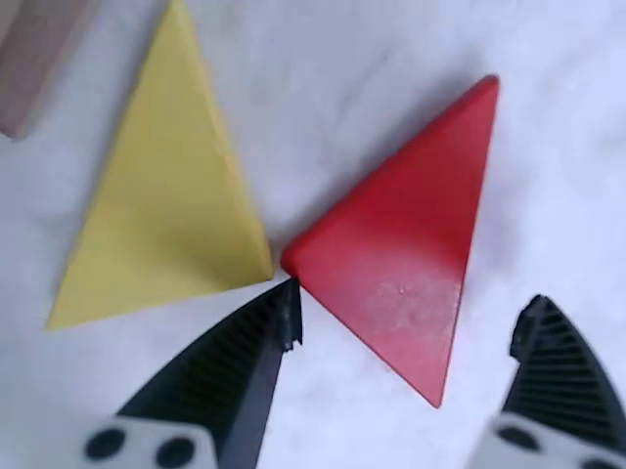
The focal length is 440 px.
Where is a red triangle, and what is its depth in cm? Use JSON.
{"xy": [402, 255], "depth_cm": 11.4}
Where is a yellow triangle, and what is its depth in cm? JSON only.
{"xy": [161, 205], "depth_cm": 11.1}
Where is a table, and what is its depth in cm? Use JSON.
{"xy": [549, 116], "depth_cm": 10.6}
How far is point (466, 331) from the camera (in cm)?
13.3
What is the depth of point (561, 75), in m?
0.102
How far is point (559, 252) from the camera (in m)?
0.122
